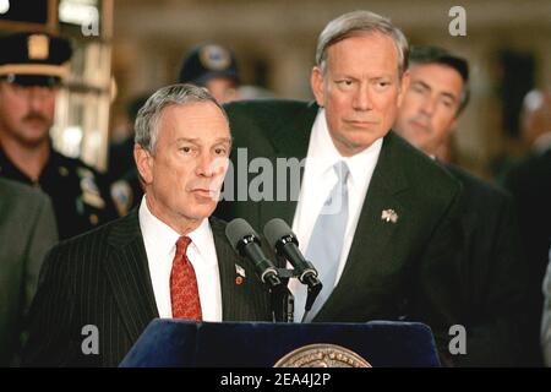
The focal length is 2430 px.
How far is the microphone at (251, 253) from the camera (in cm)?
603.5
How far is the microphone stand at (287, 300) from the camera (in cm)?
609.4
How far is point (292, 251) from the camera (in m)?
6.059
